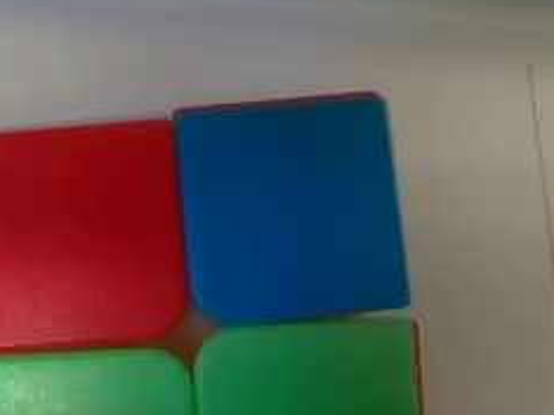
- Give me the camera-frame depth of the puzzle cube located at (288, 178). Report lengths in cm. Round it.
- 8 centimetres
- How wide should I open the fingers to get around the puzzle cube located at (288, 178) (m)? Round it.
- 0.02 metres
